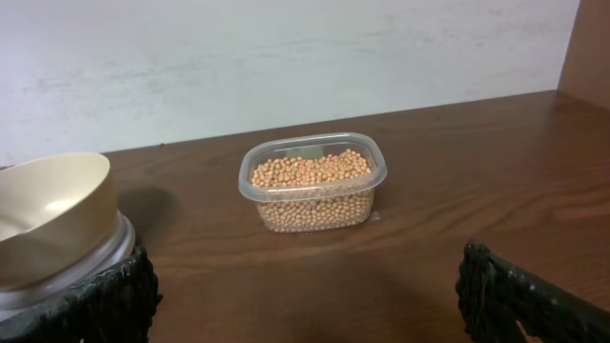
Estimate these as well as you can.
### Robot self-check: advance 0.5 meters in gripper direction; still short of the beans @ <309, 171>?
Nope

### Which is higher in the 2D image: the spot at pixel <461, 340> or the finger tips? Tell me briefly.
In the 2D image, the finger tips appear higher than the spot at pixel <461, 340>.

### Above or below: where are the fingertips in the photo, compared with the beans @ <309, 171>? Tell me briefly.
The fingertips appear below the beans @ <309, 171> in the photo.

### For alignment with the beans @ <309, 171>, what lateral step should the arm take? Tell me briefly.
Something like 0.007 meters to the right.

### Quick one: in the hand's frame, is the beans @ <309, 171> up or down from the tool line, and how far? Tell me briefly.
The gripper should go 0.083 meters down.

